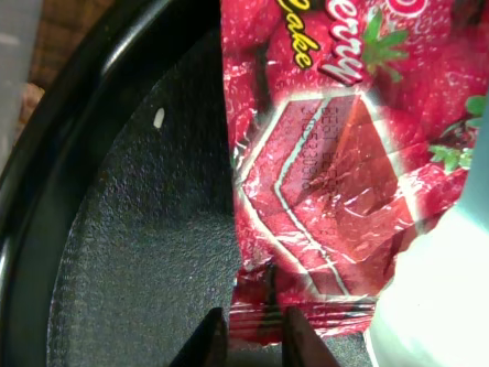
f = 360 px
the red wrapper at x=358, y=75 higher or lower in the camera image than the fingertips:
higher
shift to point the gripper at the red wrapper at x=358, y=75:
right 2 cm, up 6 cm
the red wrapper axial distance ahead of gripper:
1 cm
